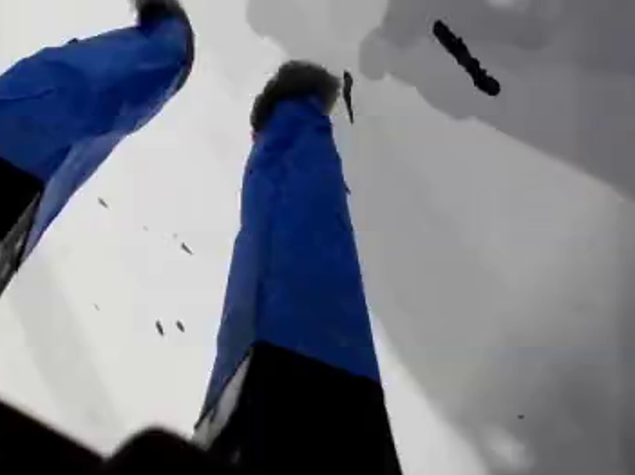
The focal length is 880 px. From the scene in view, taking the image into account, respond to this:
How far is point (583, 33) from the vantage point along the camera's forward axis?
0.462ft

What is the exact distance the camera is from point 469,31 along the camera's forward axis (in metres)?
0.154

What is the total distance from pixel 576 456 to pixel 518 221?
4.7 cm

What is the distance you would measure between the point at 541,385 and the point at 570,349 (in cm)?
1.2

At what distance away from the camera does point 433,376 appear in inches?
7.61

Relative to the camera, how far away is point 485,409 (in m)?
0.187

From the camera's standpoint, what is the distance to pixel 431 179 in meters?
0.173

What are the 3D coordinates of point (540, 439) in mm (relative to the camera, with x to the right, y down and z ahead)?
(43, 39, 180)

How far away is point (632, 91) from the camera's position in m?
0.140

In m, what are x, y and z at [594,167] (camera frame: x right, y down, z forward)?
(0.045, -0.012, 0.149)

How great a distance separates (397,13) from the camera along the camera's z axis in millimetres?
162

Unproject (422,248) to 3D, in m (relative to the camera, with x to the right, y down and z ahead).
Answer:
(0.021, 0.002, 0.181)

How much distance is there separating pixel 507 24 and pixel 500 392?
0.075 metres

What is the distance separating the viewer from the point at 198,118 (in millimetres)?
211

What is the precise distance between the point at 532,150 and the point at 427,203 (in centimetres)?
2.7

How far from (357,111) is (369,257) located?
3.3 cm

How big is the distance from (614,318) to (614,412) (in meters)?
0.019

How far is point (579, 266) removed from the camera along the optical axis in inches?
6.25
